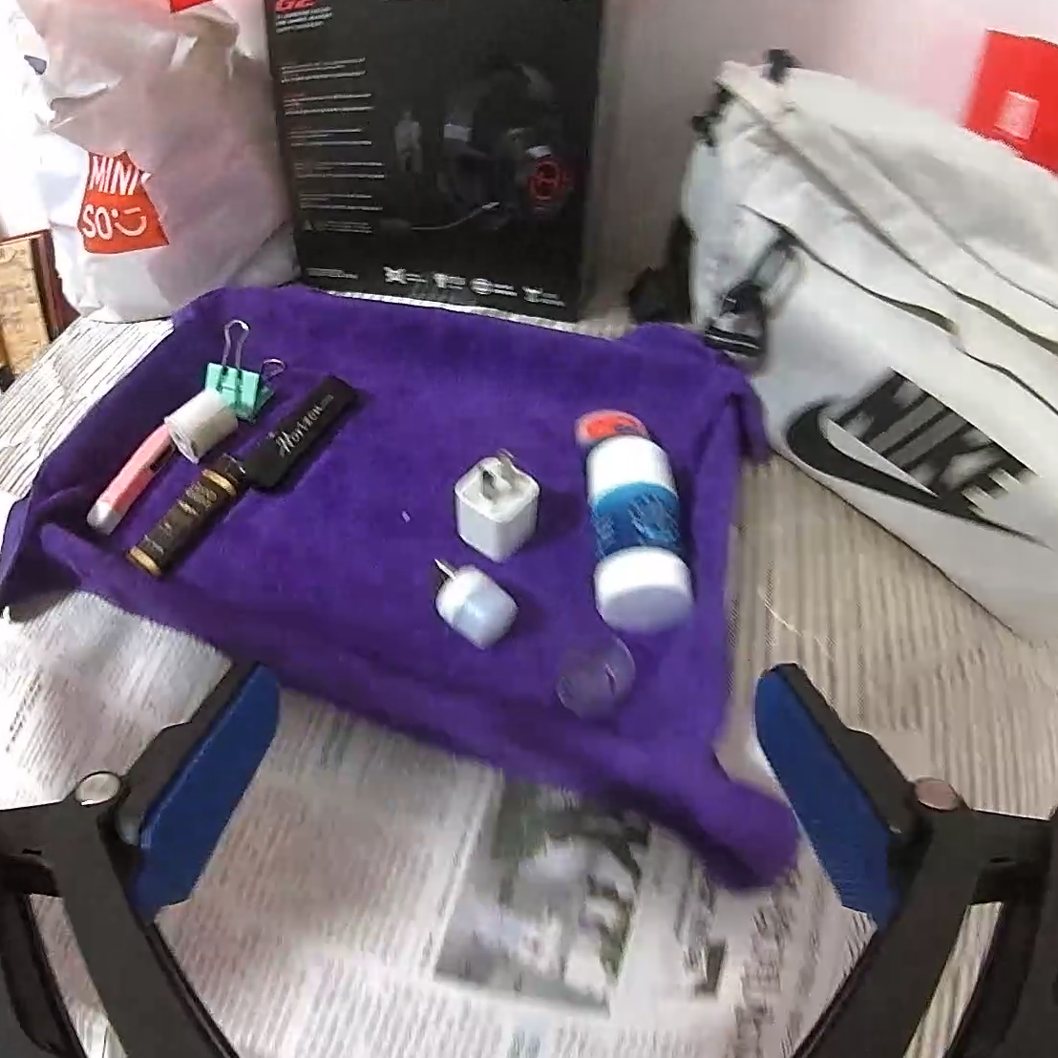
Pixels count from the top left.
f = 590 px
Question: I need the actual distance from the white Nike bag at (983, 385) to the white charger plug at (495, 506), not the on-screen one. In millimetres, please. A rough figure will do. Number only.
Answer: 220

Question: In this picture, how far from the camera is the white charger plug in millimetres? A rough figure will do. Number only.
Answer: 235

Question: How wide is the white charger plug where the fingers would close on it in millimetres? A rough figure will do. Number only.
Answer: 39

Question: What's the camera's distance to the purple towel in millimetres? A rough figure will do. Number only.
Answer: 244

Question: how far the blue-and-white bottle at (634, 519) from the purple towel at (352, 576)
In millimetres, please. A rough figure will do. Number only.
Answer: 120

